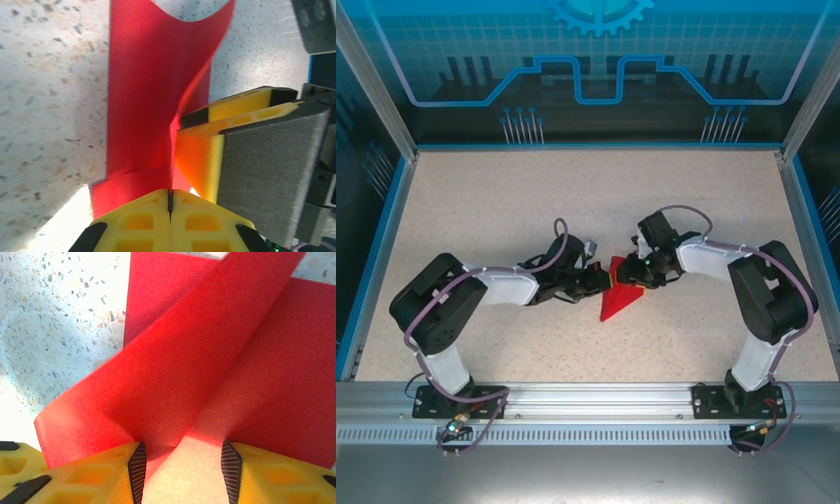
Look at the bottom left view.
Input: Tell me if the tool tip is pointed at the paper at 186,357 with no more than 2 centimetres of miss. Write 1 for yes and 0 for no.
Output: 0
